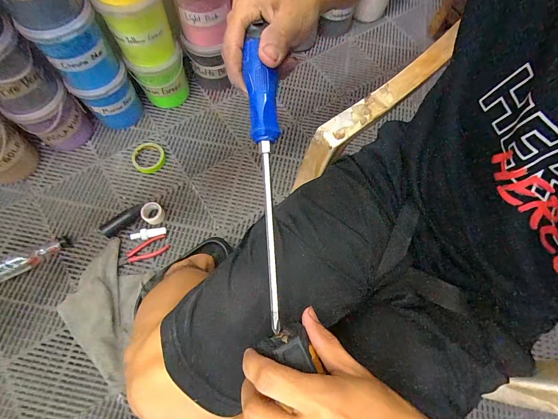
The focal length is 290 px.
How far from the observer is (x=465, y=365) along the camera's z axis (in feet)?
1.028

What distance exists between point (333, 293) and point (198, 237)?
1.839 feet

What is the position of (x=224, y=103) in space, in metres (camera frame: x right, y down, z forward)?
(-0.183, -0.356, 0.982)

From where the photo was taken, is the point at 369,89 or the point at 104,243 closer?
the point at 104,243

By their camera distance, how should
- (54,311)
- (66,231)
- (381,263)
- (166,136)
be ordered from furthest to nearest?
(166,136)
(66,231)
(54,311)
(381,263)

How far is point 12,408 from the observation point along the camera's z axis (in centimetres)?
66.5

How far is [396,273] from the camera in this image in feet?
1.123

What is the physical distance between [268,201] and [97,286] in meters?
0.687

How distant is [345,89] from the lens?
39.99 inches

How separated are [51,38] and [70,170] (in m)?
0.366

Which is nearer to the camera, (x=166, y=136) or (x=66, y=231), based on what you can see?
(x=66, y=231)

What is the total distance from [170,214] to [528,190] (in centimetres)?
80.6

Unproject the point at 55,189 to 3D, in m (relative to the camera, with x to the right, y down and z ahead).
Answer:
(-0.657, -0.058, 0.860)

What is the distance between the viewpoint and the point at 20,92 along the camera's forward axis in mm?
693

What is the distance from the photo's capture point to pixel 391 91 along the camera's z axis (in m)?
0.446

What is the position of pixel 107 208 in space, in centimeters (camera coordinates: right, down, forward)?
(-49.5, -0.3, 84.4)

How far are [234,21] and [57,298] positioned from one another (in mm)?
822

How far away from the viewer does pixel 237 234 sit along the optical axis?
0.829m

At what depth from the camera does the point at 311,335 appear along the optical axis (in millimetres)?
235

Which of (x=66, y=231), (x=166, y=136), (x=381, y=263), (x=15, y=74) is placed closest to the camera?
(x=381, y=263)

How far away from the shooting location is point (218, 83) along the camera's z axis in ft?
3.173

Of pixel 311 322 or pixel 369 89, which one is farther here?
pixel 369 89

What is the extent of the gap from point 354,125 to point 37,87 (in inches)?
30.84
